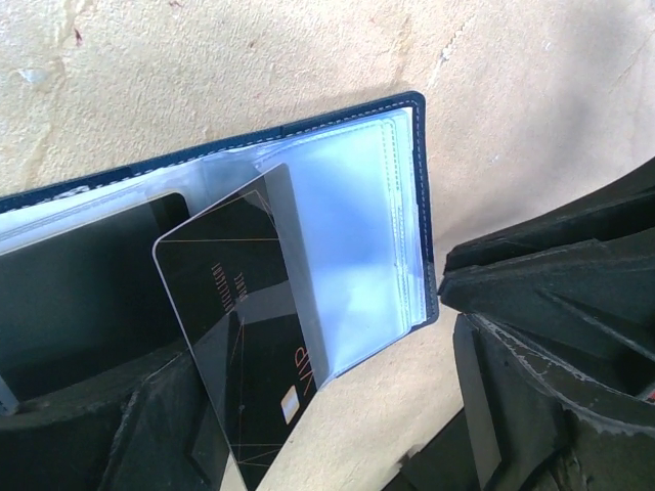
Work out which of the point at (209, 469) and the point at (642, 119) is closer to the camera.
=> the point at (209, 469)
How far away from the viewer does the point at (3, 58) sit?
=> about 105 millimeters
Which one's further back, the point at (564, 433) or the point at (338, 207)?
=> the point at (338, 207)
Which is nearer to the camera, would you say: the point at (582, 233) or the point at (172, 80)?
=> the point at (172, 80)
